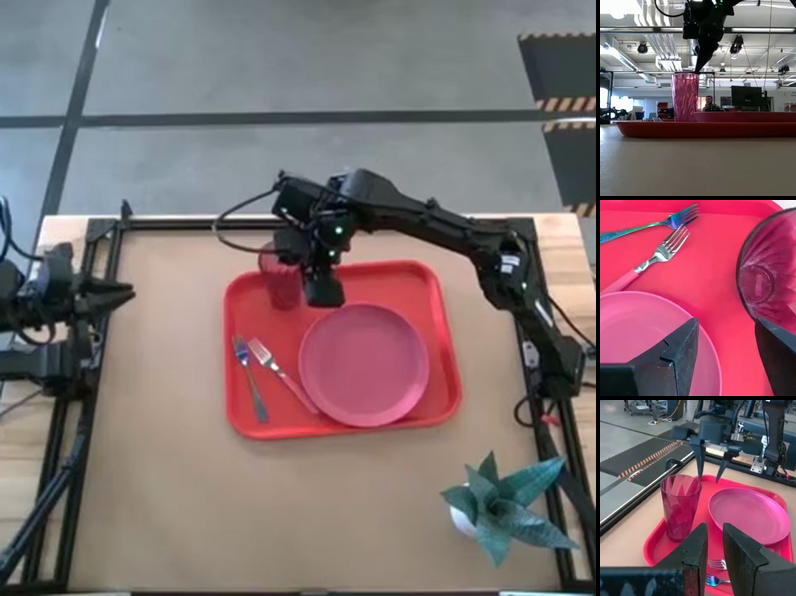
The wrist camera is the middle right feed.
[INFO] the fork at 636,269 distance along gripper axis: 7 inches
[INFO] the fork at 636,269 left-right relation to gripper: left
